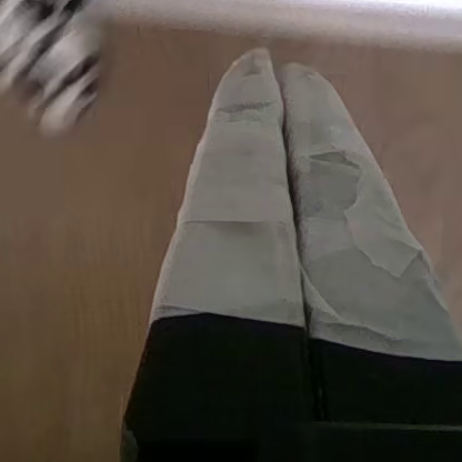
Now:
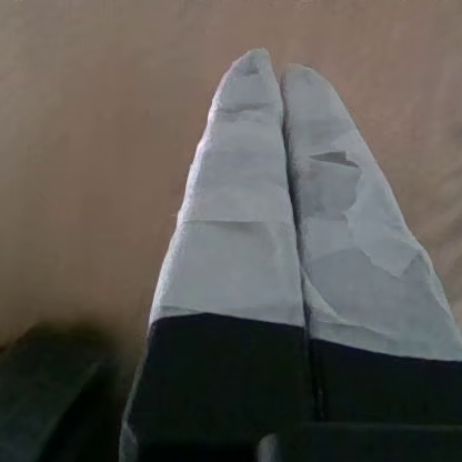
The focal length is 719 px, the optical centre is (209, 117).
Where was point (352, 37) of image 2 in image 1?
[95, 153]
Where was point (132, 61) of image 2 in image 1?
out of view
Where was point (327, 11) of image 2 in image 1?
[70, 138]
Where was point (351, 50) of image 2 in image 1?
[98, 164]
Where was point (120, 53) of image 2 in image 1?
out of view
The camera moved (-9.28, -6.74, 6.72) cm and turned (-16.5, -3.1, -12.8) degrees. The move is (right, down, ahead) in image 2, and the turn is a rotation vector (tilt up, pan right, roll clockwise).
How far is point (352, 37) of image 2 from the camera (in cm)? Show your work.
In image 1: (95, 153)
Lens distortion: small
Without the rotation = (95, 153) rotated by (16.5, 3.1, 12.8) degrees = (150, -78)
Shift in x = 150 - 352 = -202 px
Pixels from centre = 150 - 209 = -59 px
Depth = (focal length · move right - pixels from centre · move ahead) / shift = (719 · (-9.28) - (-59) · 6.72) / (-202) = (-6672.32 - (-396.48)) / (-202) = -6275.84 / (-202) = 31.1 cm
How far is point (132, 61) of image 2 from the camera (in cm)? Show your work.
In image 1: out of view, so can't triangulate
Depth by eye ≈ 35.6 cm
